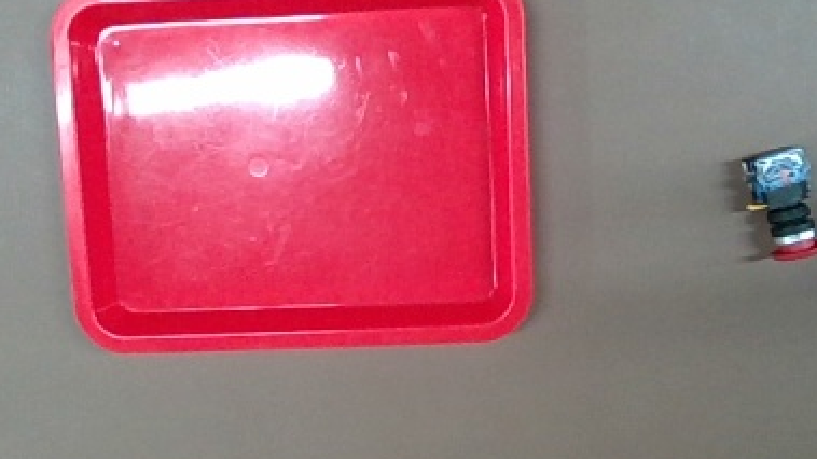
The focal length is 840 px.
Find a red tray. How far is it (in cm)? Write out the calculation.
Pixel: (294, 158)
Endpoints: (62, 169), (529, 151)
Apparent size = sqrt((529 - 62)^2 + (169 - 151)^2) = 467 px
Physical size: about 33.4 cm
Depth = focal length * physical size / apparent size = 840 * 33.4 / 467 = 60.1 cm
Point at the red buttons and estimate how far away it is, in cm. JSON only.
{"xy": [783, 203], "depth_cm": 58.6}
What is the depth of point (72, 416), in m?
0.646
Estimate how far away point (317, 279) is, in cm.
62.7
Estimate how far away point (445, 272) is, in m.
0.624
